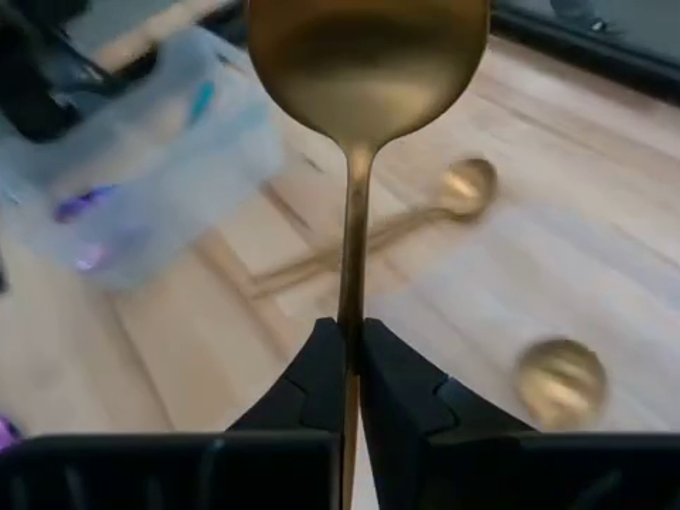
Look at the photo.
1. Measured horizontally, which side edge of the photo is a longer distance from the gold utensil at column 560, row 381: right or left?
left
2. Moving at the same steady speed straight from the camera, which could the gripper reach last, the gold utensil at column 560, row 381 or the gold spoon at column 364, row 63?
the gold utensil
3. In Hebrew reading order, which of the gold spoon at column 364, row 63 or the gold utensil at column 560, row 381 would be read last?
the gold spoon
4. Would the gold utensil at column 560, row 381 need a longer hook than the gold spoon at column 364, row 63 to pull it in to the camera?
yes
